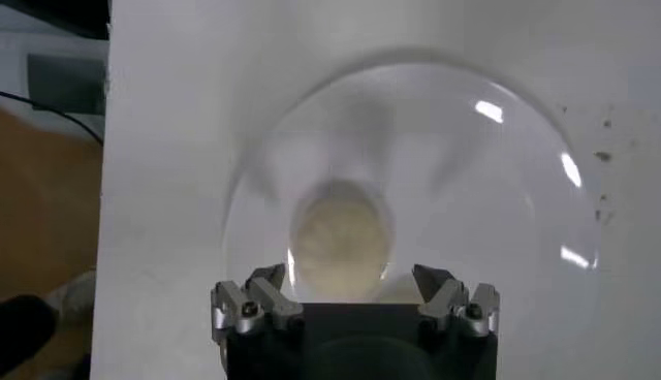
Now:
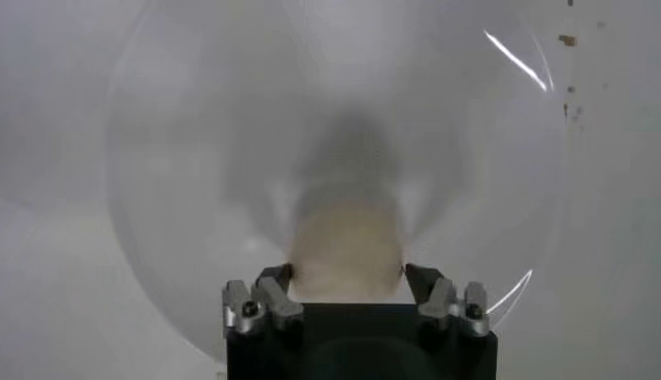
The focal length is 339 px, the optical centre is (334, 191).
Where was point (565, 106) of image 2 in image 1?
[598, 212]
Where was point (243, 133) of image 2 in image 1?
[328, 227]
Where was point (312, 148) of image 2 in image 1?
[383, 240]
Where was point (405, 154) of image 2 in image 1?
[459, 248]
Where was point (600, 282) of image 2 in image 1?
[622, 364]
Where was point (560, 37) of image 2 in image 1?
[597, 153]
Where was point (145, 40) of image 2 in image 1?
[261, 157]
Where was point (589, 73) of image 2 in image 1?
[621, 185]
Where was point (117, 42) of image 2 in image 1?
[232, 149]
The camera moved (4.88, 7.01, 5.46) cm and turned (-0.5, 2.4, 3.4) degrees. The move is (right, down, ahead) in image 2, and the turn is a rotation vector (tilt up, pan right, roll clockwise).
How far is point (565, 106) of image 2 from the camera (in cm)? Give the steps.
Same point in image 1: (598, 212)
Lens distortion: small
Without the rotation = (598, 212) rotated by (0.5, -2.4, -3.4) degrees = (576, 194)
Parallax in y = 194 - 106 = 88 px
Pixels from centre = 194 - 191 = 3 px
Depth = (focal length × move down - pixels from centre × move ahead) / parallax = (339 × 7.01 - 3 × 5.46) / 88 = (2376.39 - 16.38) / 88 = 2360.01 / 88 = 26.8 cm
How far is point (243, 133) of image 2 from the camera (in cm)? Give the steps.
Same point in image 1: (328, 227)
Lens distortion: small
Without the rotation = (328, 227) rotated by (0.5, -2.4, -3.4) degrees = (316, 225)
Parallax in y = 225 - 133 = 92 px
Pixels from centre = 225 - 191 = 34 px
Depth = (focal length × move down - pixels from centre × move ahead) / parallax = (339 × 7.01 - 34 × 5.46) / 92 = (2376.39 - 185.64) / 92 = 2190.75 / 92 = 23.8 cm
